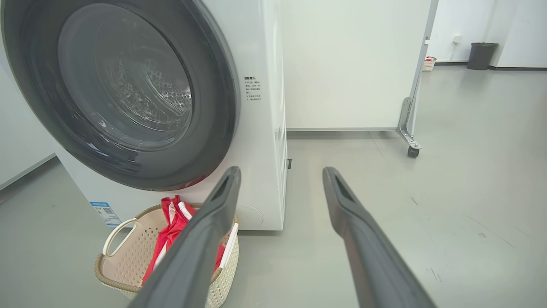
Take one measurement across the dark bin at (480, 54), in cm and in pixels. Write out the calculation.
True size: about 23.7 cm
Endpoints: (470, 53), (491, 57)
Size in pixels = sqrt((491 - 470)^2 + (57 - 53)^2) = 21 px
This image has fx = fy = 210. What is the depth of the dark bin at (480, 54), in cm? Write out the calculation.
Distance = focal length * true size / size in pixels = 210 * 23.7 / 21 = 237.0 cm
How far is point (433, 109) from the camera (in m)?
1.407
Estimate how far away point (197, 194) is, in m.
0.555
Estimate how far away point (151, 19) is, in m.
0.330
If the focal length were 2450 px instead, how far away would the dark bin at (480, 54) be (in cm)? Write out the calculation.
Distance = focal length * true size / size in pixels = 2450 * 23.7 / 21 = 2765.0 cm
